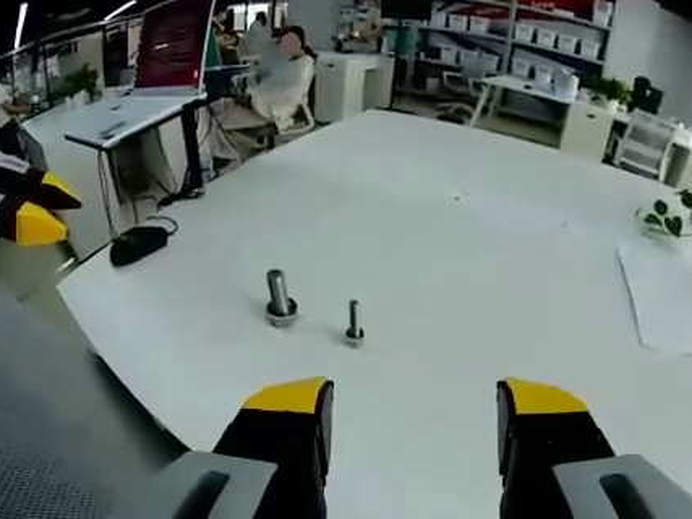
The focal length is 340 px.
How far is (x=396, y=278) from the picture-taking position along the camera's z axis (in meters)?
0.445

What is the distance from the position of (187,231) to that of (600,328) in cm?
64.2

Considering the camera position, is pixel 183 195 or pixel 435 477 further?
pixel 183 195

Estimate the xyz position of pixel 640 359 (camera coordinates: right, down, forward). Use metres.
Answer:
(0.359, 0.139, 0.293)

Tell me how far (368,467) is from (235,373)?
161mm

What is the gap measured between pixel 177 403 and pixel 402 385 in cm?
22.8

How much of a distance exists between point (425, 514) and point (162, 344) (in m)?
0.319

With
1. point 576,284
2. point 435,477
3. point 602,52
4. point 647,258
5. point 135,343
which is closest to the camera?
point 435,477

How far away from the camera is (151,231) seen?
509mm

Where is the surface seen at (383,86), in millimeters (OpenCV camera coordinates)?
(418, -2177, 3890)

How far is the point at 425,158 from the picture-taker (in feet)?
2.642

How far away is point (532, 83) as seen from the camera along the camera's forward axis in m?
2.735

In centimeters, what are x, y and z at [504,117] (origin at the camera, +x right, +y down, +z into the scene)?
(229.5, -208.8, 429.2)

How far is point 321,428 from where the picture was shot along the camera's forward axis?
0.085 meters

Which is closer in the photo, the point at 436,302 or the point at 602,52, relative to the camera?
the point at 436,302

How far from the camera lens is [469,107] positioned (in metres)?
4.418

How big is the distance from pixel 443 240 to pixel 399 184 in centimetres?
20.9

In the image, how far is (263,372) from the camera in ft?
1.080

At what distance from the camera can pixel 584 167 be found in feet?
2.718

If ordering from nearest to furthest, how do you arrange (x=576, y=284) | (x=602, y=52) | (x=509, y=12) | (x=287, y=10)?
1. (x=576, y=284)
2. (x=602, y=52)
3. (x=509, y=12)
4. (x=287, y=10)

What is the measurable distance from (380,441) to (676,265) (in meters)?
0.644

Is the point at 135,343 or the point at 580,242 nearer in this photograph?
the point at 135,343

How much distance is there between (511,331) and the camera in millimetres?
360
